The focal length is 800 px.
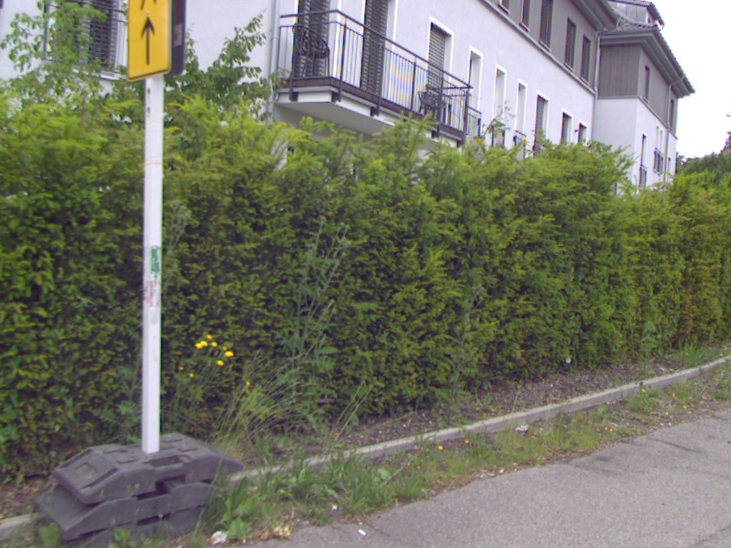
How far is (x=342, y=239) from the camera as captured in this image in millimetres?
5071

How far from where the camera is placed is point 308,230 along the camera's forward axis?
16.9 feet

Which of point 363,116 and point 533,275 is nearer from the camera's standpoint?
point 533,275

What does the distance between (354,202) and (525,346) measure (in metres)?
2.41

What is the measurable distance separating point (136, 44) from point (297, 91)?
8546mm

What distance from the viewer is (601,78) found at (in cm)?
3518

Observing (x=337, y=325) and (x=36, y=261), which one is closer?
(x=36, y=261)

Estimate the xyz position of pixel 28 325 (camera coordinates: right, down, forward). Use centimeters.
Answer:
(-169, 25, 397)

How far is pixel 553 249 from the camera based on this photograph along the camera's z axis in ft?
22.6

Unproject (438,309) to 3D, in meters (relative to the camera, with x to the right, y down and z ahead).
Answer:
(0.51, 0.24, 5.68)

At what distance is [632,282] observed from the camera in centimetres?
801

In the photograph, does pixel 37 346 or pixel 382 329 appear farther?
pixel 382 329

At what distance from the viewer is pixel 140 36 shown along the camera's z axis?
354 centimetres

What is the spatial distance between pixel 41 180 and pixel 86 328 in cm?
76

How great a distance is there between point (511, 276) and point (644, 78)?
105 feet

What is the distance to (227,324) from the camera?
475 cm

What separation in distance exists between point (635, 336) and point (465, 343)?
299 centimetres

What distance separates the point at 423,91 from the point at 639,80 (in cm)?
2090

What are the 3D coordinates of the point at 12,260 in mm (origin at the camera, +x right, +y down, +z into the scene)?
(-1707, -64, 3825)

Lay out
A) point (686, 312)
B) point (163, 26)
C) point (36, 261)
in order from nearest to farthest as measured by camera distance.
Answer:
point (163, 26) < point (36, 261) < point (686, 312)

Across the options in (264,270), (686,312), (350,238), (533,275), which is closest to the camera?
(264,270)

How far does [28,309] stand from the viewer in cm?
396

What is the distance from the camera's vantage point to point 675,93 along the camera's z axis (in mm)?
42779
